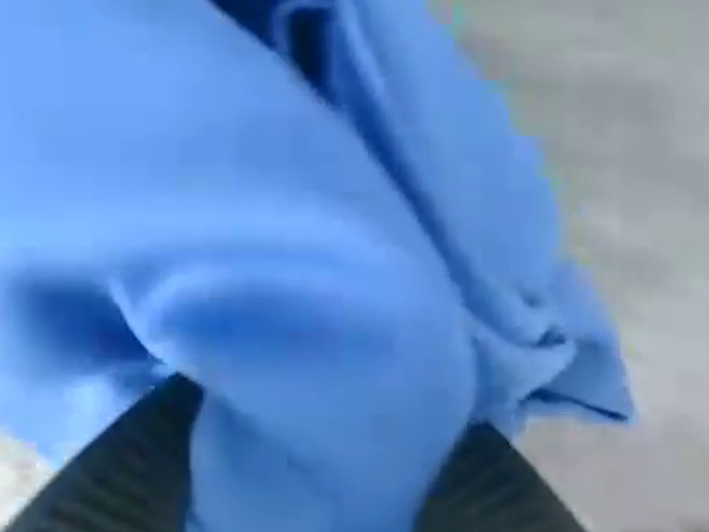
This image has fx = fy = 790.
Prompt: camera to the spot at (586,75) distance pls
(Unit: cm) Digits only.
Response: 12.2

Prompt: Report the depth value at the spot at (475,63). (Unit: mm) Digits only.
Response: 122

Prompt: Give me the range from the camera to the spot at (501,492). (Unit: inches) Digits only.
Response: 3.8

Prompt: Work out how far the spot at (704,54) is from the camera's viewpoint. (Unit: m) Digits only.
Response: 0.118

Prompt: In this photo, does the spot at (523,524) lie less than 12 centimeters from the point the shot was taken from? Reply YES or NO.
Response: YES.

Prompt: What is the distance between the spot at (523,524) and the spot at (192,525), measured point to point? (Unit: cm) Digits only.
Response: 3.9

